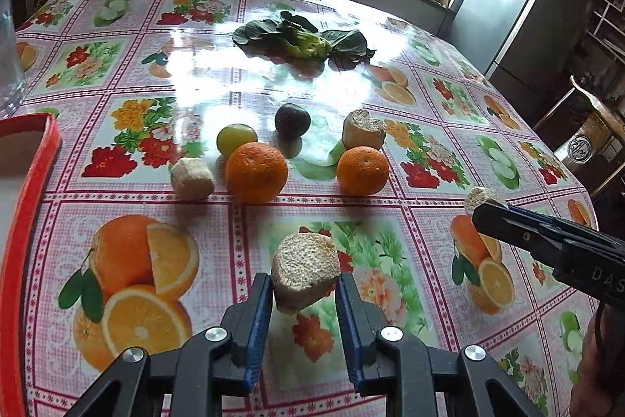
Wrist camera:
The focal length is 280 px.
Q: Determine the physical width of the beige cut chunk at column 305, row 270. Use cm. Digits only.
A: 2.8
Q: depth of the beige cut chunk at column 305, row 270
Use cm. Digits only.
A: 10.8
